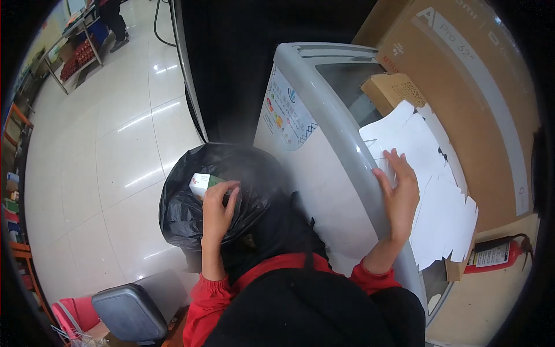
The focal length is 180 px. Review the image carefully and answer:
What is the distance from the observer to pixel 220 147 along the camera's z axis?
1.926ft

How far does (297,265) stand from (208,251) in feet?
0.681

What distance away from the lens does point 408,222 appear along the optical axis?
22.1 cm

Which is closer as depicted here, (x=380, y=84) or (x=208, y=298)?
(x=208, y=298)

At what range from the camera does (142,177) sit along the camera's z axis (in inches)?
37.70

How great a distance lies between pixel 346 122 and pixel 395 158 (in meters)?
0.121

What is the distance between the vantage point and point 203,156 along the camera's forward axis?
23.36 inches

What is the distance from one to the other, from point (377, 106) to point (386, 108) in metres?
0.026

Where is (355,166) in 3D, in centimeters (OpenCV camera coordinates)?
(15.6, -1.2, 31.5)

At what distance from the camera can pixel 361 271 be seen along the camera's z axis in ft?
0.980

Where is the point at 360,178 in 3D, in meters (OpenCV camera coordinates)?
(0.166, 0.012, 0.315)

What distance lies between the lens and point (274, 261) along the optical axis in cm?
42.1

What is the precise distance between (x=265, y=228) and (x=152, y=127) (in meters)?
1.089

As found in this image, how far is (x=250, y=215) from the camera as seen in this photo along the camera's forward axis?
442 mm

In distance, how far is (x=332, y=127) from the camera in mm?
331

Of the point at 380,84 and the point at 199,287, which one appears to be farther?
the point at 380,84

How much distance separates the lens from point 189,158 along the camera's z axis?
0.563 meters

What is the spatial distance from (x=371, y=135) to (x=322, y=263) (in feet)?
1.111

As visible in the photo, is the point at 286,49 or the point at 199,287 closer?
the point at 199,287

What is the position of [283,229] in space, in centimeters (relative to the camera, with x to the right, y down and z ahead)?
(2.6, 15.8, 47.3)

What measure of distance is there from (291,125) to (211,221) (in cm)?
31.4
